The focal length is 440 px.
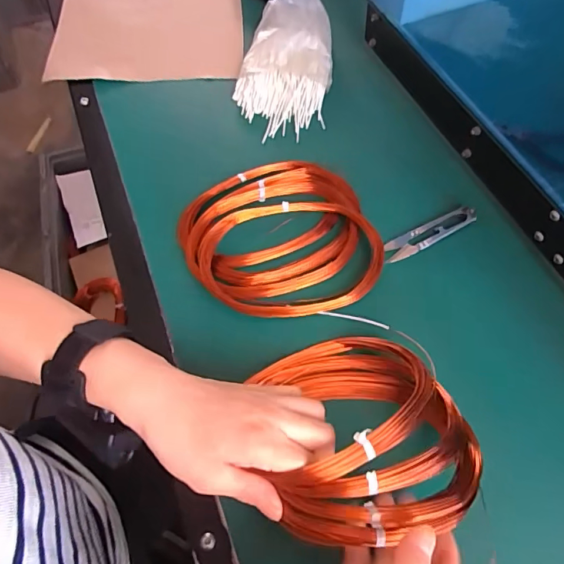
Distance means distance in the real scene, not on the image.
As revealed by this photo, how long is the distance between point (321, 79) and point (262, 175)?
15.6cm

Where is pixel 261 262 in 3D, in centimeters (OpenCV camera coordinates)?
(-1.9, -1.9, 41.5)

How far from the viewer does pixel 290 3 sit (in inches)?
21.30

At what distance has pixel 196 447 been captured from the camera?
0.840 feet

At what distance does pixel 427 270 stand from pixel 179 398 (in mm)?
251

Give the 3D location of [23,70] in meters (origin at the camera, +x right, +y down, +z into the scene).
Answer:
(-1.048, -0.854, 1.784)

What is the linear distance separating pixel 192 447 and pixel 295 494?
69 mm

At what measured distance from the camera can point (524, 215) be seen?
1.329 ft

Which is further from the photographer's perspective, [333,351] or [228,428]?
[333,351]

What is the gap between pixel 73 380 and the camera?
0.28m

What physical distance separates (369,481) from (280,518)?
0.06 m

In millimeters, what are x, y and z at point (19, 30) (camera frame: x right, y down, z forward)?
(-1189, -1141, 1997)

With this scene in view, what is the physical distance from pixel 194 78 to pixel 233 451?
1.538 feet

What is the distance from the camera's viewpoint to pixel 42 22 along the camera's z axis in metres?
1.99

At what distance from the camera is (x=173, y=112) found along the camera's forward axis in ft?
1.75

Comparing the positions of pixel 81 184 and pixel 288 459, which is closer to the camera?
pixel 288 459

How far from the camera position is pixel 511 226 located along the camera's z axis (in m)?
0.41

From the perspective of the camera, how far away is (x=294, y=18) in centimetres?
54.8

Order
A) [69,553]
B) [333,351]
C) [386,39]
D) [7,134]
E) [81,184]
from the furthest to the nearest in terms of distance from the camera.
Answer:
[7,134], [81,184], [386,39], [333,351], [69,553]

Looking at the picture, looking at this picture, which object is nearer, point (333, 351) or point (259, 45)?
point (333, 351)

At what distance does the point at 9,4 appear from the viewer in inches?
75.70

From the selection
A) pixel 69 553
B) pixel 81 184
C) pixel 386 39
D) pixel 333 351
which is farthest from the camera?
pixel 81 184

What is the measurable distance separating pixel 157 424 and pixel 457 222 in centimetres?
32.9
